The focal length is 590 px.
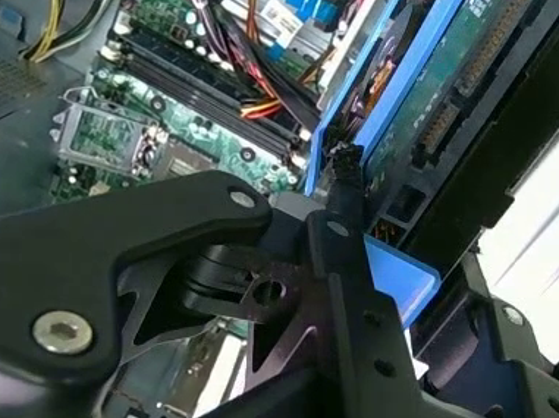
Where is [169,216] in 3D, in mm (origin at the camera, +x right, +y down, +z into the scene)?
(-17, 1, 97)

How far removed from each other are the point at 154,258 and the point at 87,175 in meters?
0.420

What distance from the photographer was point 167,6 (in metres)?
0.422

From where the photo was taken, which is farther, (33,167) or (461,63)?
(33,167)

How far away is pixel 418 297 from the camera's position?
0.396ft

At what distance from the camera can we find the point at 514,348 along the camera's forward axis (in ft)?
0.352

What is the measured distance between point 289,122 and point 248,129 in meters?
0.038

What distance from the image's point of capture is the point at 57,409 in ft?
0.212

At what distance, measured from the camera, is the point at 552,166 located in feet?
1.408

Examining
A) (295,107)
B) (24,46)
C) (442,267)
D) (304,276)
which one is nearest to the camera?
(304,276)

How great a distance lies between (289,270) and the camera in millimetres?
109

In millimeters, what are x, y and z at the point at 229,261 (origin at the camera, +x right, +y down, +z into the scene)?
(-9, 10, 105)

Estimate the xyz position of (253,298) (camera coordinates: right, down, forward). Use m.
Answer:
(-0.005, 0.017, 0.111)

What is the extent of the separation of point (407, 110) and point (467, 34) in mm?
25

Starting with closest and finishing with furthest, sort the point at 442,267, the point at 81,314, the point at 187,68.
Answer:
the point at 81,314, the point at 442,267, the point at 187,68

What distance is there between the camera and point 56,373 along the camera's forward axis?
63 mm

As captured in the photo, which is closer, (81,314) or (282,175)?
(81,314)

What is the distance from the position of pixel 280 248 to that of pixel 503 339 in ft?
0.156

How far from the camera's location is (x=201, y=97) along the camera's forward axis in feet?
1.436

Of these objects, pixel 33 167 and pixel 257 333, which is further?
pixel 33 167

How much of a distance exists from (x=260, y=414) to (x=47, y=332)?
0.088 feet

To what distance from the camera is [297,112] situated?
0.357 m

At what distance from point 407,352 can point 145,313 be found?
4.5 cm
